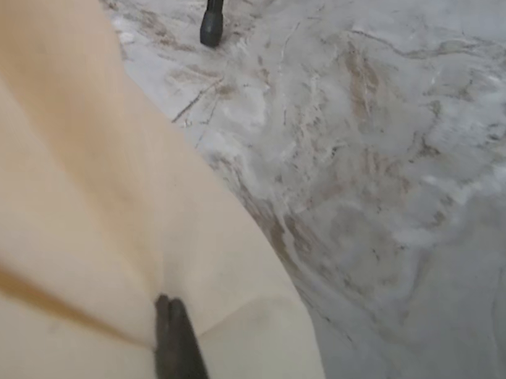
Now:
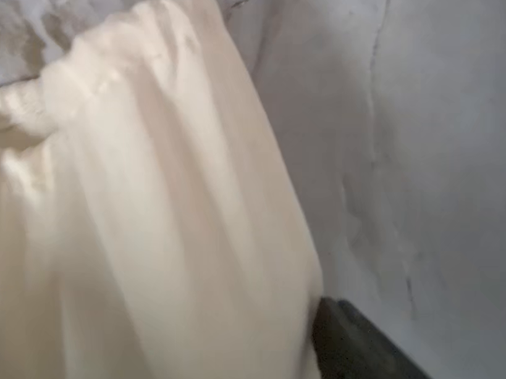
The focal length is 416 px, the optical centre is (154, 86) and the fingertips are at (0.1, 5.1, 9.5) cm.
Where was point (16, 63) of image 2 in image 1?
[266, 235]
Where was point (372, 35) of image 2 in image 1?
[491, 294]
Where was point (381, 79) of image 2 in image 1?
[499, 325]
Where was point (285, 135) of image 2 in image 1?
[433, 339]
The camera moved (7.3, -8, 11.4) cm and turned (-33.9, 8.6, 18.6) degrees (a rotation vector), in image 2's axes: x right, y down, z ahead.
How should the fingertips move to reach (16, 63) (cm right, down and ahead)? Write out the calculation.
In image 1: (266, 235)
Lens distortion: small
Without the rotation = (266, 235) rotated by (33.9, -8.6, -18.6) degrees = (200, -48)
Parallax in x = 200 − 16 = 184 px
Pixels from centre = 200 − 154 = 46 px
Depth = (focal length × move right − pixels from centre × move ahead) ÷ parallax = (416 × 7.3 − 46 × 11.4) ÷ 184 = (3036.8 − 524.4) ÷ 184 = 2512.4 ÷ 184 = 13.7 cm
Right of the camera = (x − centre x) × depth ÷ focal length = (16 − 154) × 13.7 ÷ 416 = -4.5 cm
Down from the camera = (y − centre y) × depth ÷ focal length = (63 − 86) × 13.7 ÷ 416 = -0.8 cm
Offset = (right, down, depth) − fingertips = (-4.5, -0.8, 13.7) − (0.1, 5.1, 9.5) = (-4.6, -5.9, 4.2) cm
Between the fingers? no
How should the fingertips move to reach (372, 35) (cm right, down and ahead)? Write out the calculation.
In image 1: (491, 294)
Lens distortion: small, but non-square pixels can throw off triangulation
Estimated depth ≈ 13.5 cm
Right of the camera ≈ 7.1 cm
Down from the camera ≈ -1.5 cm
Offset = (right, down, depth) − fingertips = (7.1, -1.5, 13.5) − (0.1, 5.1, 9.5) = (7.0, -6.6, 4.0) cm
Between the fingers? no
